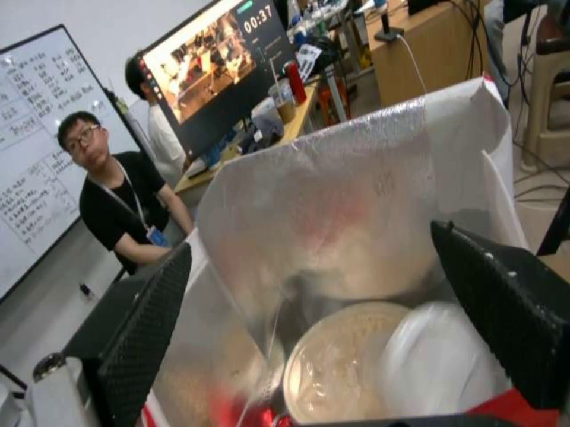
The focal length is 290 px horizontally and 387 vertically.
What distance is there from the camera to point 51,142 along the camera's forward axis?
6.208 feet

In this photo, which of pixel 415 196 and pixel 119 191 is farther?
pixel 119 191

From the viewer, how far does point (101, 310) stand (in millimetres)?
82

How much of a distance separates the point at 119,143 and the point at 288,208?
2.346 metres

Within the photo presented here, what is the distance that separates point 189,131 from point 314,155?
97.9 cm

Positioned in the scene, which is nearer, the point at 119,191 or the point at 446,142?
the point at 446,142

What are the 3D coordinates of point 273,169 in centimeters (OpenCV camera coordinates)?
(-1.4, -4.4, 35.3)

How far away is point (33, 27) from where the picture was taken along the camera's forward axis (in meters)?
1.876

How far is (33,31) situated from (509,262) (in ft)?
8.701

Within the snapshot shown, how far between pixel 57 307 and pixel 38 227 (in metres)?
0.482

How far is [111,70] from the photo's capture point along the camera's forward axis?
226.9 cm

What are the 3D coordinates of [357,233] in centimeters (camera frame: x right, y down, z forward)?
(8.9, 1.4, 35.2)

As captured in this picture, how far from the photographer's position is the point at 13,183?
5.677 feet

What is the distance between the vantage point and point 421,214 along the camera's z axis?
0.310 m

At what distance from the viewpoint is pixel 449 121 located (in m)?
0.260

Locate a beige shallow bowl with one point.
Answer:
(341, 362)

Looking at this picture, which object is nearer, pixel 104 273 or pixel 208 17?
pixel 208 17

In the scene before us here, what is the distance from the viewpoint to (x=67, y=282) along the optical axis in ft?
6.884
